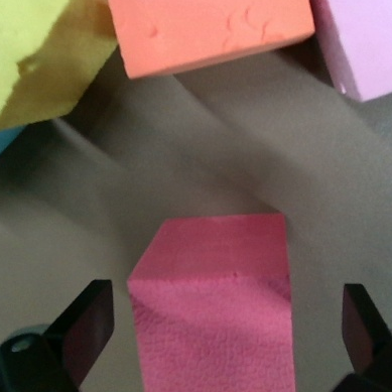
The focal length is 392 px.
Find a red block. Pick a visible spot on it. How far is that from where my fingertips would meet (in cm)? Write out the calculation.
Where the fingertips would meet: at (228, 302), depth ≈ 16.4 cm
Red block: at (214, 302), depth ≈ 14.2 cm
Ahead = object depth - fingertip depth = 14.2 - 16.4 = -2.2 cm
Right of the fingertips ≈ -0.4 cm
Down from the fingertips ≈ -0.9 cm
Distance = √(ahead² + right² + down²) = √((-2.2)² + (-0.4)² + (-0.9)²) = 2.4 cm
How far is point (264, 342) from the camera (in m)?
0.145
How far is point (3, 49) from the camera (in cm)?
12.6
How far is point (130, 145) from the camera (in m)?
0.192
